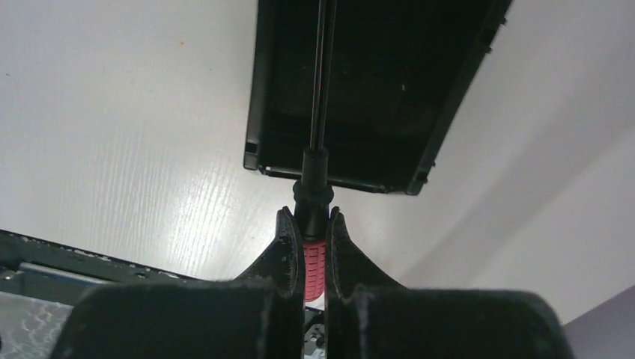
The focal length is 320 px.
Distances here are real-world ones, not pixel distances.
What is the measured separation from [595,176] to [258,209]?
34.6 cm

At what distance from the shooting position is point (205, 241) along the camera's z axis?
1.231 feet

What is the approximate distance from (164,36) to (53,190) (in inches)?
8.49

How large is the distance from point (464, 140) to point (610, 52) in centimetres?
12.1

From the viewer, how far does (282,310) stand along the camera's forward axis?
0.04m

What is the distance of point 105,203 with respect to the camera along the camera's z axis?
338mm

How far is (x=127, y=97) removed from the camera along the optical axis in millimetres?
267

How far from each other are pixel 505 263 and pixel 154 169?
1.386 ft

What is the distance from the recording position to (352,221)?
356mm

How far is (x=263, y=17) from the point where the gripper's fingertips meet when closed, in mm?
148

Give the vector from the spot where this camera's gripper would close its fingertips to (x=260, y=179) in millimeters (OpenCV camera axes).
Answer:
(-57, -17, 171)

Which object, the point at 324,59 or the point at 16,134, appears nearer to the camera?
the point at 324,59

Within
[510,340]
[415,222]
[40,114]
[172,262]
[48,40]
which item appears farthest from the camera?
[172,262]

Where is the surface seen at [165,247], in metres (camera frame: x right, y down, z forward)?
(-0.182, 0.080, 0.379)

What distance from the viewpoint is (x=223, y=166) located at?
31.0cm

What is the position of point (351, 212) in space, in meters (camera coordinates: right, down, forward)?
(0.034, 0.035, 0.349)

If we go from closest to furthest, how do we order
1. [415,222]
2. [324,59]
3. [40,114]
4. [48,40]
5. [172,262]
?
[324,59], [48,40], [40,114], [415,222], [172,262]

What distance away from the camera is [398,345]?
3.1cm

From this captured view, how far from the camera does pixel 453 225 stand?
14.29 inches

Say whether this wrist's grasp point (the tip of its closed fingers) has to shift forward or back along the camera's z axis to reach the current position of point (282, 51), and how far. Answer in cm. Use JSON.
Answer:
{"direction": "forward", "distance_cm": 8.1}

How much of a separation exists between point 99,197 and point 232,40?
0.737 feet

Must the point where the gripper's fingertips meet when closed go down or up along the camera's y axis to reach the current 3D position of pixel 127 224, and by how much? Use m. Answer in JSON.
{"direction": "down", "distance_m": 0.032}

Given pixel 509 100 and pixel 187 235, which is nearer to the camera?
pixel 509 100

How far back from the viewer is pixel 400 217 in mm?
354

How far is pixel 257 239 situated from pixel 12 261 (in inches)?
11.65

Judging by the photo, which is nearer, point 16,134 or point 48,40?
point 48,40

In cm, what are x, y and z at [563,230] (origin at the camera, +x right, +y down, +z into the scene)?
(28.2, 5.9, 37.0)
